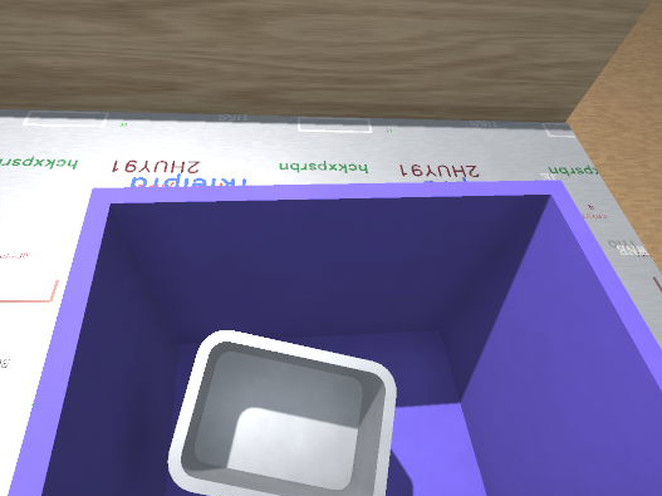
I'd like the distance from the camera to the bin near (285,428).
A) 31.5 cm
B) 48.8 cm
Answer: A
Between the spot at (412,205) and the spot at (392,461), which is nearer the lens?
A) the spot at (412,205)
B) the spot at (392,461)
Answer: A
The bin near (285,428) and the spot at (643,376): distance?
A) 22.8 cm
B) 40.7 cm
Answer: A
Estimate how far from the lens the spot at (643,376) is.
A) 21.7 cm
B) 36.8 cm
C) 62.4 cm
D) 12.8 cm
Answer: A
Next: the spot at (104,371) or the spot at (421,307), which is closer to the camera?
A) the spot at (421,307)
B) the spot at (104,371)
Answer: B
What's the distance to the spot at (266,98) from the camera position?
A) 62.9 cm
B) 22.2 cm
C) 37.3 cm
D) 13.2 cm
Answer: A
